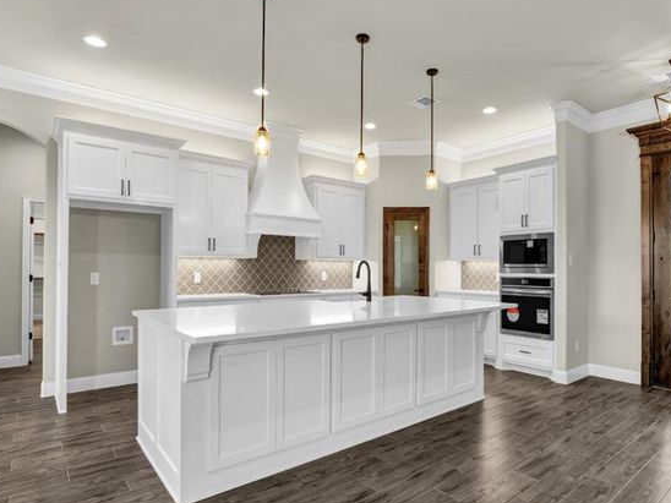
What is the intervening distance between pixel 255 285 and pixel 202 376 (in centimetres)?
347

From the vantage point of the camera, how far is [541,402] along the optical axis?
4.02m

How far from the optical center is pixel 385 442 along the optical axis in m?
3.16

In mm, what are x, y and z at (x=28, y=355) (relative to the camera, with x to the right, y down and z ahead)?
(-3902, 1345, 5990)

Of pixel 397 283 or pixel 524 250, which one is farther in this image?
pixel 397 283

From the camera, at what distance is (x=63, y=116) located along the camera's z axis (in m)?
4.66

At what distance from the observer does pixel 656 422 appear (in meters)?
3.42

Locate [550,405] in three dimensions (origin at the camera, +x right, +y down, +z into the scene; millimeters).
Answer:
(2014, 1445, 3906)

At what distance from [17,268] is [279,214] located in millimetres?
3392

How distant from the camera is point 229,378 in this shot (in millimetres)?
2540

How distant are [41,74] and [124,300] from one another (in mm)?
2331

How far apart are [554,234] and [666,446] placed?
2.48 m

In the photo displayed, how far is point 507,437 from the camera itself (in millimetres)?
3200

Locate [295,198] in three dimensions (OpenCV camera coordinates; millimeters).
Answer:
(-499, -683, 5833)

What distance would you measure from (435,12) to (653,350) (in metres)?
4.08

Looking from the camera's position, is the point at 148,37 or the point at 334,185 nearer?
the point at 148,37

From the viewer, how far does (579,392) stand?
4.31 metres

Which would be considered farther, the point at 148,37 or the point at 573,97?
the point at 573,97

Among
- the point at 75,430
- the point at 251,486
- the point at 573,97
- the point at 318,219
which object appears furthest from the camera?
the point at 318,219

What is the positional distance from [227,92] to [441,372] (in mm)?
3586

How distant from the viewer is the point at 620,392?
4273 millimetres

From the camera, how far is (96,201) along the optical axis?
4385 mm

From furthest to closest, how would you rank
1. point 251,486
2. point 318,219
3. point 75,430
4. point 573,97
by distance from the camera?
point 318,219
point 573,97
point 75,430
point 251,486
